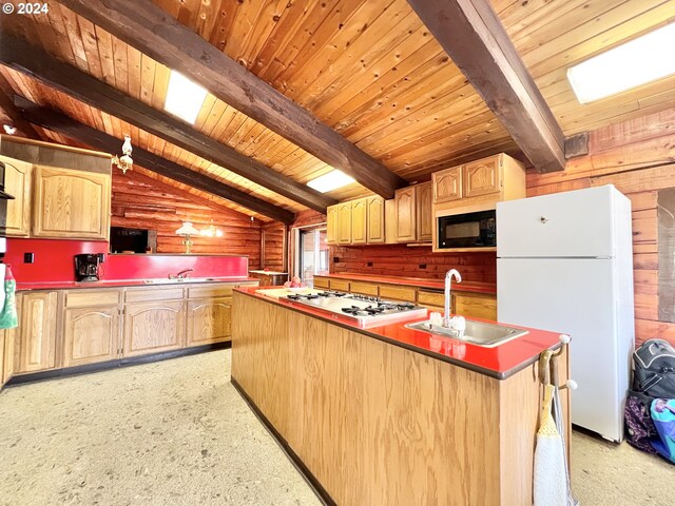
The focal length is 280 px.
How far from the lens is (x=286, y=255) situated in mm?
7305

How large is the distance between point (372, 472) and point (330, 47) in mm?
2670

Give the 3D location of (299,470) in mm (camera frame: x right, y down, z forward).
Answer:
(-229, 1297, 1694)

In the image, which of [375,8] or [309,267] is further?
[309,267]

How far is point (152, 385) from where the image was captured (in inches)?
110

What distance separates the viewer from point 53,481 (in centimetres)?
161

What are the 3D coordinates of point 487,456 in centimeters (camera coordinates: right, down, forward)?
(46, 63, 88)

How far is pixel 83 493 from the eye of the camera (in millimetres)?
1527

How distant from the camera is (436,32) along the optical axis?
1.66 meters

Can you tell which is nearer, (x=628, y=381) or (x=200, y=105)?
(x=628, y=381)

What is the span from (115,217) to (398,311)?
24.1 ft

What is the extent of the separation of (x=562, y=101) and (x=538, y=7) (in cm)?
93

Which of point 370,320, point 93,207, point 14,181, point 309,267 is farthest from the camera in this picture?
point 309,267

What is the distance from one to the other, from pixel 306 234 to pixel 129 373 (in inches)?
178

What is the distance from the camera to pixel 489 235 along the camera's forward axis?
9.07 ft

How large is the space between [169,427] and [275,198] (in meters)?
4.93

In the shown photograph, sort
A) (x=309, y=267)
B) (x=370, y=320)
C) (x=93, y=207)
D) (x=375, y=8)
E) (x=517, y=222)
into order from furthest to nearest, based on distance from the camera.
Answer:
(x=309, y=267) → (x=93, y=207) → (x=517, y=222) → (x=375, y=8) → (x=370, y=320)

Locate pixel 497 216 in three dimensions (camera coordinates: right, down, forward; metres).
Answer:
(1.39, -0.32, 2.47)

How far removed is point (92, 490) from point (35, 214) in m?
2.88

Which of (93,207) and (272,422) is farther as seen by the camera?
(93,207)

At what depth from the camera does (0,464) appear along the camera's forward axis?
1.73m

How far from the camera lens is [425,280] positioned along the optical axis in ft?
12.5

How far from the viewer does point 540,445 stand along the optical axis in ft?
3.30
